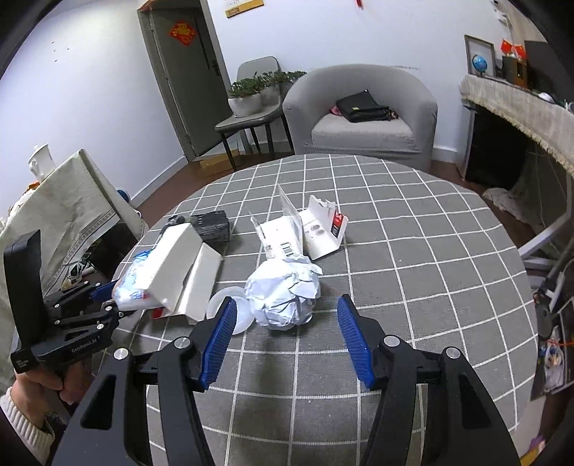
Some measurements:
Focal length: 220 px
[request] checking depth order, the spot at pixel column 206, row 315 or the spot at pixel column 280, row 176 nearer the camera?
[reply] spot at pixel column 206, row 315
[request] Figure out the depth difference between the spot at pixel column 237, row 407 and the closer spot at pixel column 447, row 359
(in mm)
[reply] 61
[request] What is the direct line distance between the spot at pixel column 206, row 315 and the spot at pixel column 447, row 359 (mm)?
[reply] 171
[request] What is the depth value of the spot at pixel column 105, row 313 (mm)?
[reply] 137
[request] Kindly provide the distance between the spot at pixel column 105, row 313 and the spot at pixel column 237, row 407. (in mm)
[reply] 136
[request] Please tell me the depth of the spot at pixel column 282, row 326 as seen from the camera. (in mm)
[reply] 138
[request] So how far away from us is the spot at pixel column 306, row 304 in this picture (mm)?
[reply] 136
